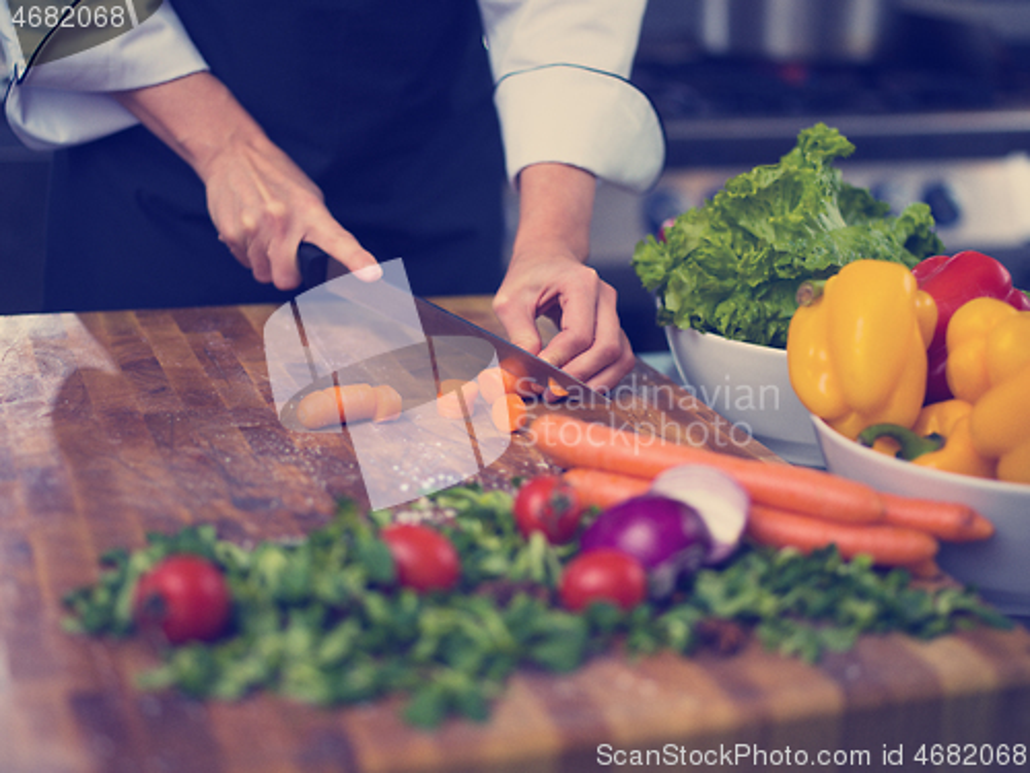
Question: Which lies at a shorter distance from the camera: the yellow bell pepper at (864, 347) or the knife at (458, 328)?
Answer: the yellow bell pepper

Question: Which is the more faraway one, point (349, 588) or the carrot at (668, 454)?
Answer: the carrot at (668, 454)

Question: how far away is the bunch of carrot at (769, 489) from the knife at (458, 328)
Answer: 11.7 inches

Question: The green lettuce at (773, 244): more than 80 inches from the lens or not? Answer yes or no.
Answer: no

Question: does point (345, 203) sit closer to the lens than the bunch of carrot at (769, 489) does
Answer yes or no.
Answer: no

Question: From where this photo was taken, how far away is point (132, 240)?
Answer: 49.6 inches

